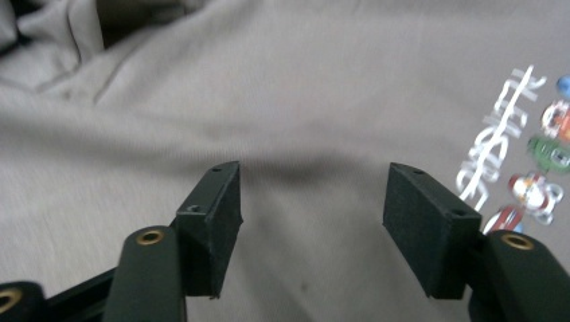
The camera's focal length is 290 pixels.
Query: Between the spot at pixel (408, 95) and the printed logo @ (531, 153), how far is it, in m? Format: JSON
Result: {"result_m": 0.058}
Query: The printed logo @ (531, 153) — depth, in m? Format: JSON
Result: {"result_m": 0.126}
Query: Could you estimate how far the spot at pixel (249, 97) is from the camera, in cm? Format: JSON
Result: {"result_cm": 15.0}
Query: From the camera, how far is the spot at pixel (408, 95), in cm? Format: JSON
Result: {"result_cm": 14.5}
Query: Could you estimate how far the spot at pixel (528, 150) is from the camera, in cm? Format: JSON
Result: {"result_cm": 12.7}
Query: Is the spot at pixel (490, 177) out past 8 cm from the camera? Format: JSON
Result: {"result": true}
